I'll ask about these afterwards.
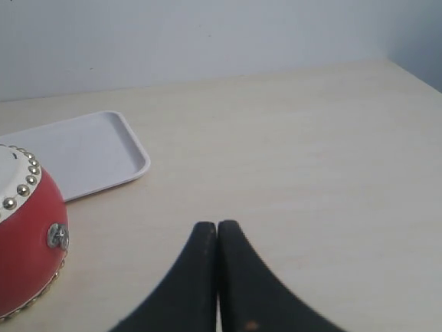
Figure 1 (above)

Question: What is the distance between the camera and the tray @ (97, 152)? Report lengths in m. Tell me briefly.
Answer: Close to 0.498 metres.

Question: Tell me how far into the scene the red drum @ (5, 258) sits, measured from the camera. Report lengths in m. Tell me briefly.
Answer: Depth: 0.271 metres.

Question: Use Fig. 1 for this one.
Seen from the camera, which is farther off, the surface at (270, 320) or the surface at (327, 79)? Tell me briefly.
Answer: The surface at (327, 79) is the farther one.

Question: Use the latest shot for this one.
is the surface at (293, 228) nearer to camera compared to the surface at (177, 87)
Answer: Yep

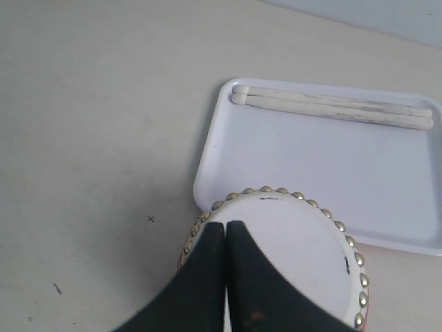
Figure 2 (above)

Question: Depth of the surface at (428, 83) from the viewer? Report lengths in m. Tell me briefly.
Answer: Around 0.436 metres.

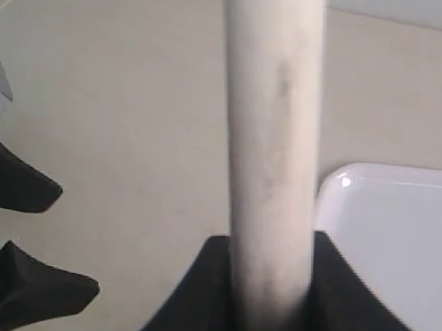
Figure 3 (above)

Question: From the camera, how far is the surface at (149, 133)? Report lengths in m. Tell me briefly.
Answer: The depth is 0.570 metres.

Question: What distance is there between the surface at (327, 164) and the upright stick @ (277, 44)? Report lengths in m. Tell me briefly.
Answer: About 0.411 metres.

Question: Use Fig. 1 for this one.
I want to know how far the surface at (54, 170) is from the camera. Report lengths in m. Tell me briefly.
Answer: The depth is 0.469 metres.

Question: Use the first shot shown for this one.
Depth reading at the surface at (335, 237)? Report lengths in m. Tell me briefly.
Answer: I'd estimate 0.367 metres.

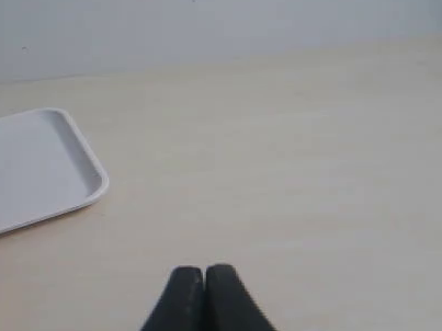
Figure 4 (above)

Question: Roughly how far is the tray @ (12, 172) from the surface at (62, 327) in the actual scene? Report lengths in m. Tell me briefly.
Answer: Around 0.196 metres.

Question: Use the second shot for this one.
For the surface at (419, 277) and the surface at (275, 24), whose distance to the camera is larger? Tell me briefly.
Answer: It's the surface at (275, 24).

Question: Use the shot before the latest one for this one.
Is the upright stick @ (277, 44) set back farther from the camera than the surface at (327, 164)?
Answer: Nope

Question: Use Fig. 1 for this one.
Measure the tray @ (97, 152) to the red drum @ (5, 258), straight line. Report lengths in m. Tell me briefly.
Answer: roughly 0.242 metres

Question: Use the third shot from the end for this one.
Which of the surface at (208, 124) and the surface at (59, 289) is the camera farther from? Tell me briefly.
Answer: The surface at (208, 124) is more distant.

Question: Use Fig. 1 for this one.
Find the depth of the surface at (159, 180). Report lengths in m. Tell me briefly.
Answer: Its depth is about 0.447 metres.

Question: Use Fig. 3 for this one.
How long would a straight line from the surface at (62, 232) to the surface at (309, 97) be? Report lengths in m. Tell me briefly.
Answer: About 0.488 metres, straight-line.

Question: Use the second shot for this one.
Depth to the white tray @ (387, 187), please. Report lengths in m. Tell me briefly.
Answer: Estimated at 0.361 metres.

